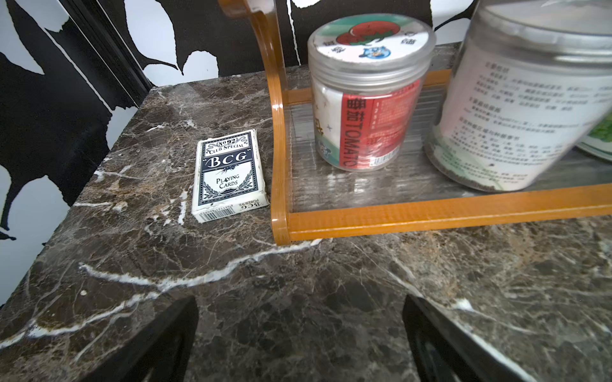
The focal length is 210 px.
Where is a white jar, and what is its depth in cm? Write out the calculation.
Location: (368, 52)
Edges: (313, 95), (420, 89)
Span in pixels = sqrt((420 - 313)^2 + (95 - 89)^2) = 107 px
Physical span ≈ 7.2 cm
Depth = focal length * physical span / span in pixels = 210 * 7.2 / 107 = 14.1 cm
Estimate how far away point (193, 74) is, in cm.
39.5
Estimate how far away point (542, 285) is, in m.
0.136
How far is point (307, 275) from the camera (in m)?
0.158
